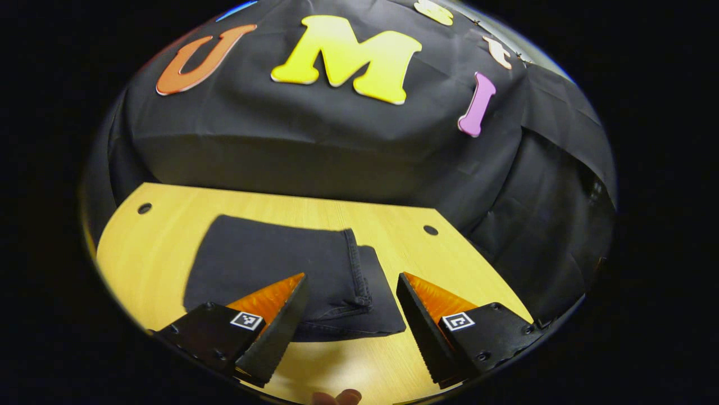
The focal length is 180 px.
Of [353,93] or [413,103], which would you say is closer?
[353,93]

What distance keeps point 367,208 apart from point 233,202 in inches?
15.08

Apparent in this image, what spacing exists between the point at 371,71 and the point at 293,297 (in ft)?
1.648

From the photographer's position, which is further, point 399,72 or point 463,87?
point 463,87

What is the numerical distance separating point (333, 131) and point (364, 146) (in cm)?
9.2

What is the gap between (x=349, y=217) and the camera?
18.86 inches

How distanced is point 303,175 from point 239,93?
31.1cm

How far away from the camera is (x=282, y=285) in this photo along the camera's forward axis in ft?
0.387

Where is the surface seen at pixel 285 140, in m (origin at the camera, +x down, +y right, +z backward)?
(-0.178, -0.175, -0.374)

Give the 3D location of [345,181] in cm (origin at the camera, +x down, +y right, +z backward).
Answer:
(-8.0, -3.8, -49.9)

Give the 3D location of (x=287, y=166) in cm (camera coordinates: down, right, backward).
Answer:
(-11.5, -18.2, -42.1)

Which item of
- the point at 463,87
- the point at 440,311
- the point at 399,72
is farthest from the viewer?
the point at 463,87

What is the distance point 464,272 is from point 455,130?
490 millimetres

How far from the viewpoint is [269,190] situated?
17.91 inches

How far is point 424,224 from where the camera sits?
1.786 feet

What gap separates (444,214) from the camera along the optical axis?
735mm

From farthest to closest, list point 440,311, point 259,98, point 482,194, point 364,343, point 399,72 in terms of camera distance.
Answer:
point 482,194 > point 399,72 > point 259,98 > point 364,343 > point 440,311

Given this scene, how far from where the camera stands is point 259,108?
0.309 meters

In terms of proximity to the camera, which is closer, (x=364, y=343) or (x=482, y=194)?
(x=364, y=343)

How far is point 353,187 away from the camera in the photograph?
52.0cm

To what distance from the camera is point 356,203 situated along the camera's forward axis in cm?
54.8

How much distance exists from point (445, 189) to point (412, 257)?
393 mm

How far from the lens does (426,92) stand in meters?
0.385
